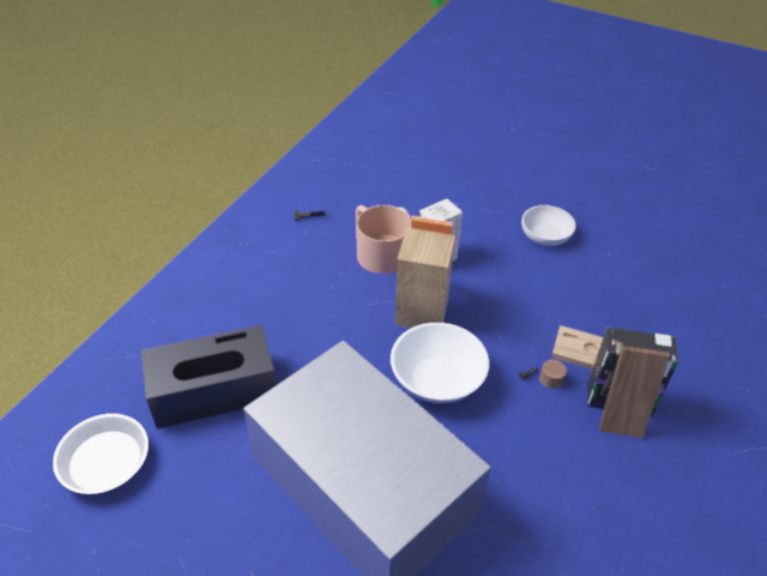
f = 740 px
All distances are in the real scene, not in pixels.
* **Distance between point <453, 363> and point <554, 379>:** 5.1 inches
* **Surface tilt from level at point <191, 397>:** 90 degrees
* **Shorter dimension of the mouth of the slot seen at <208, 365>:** 1.2 inches
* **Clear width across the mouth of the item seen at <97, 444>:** 3.9 inches
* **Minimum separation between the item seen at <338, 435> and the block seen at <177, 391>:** 1.8 inches
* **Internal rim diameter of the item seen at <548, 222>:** 3.1 inches
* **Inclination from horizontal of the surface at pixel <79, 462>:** 0 degrees
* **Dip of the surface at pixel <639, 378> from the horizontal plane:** 75 degrees
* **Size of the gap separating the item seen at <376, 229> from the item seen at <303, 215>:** 2.4 inches
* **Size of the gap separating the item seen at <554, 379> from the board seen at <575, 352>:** 0.8 inches
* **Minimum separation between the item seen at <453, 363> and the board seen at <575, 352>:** 4.1 inches
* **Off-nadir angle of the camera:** 44 degrees
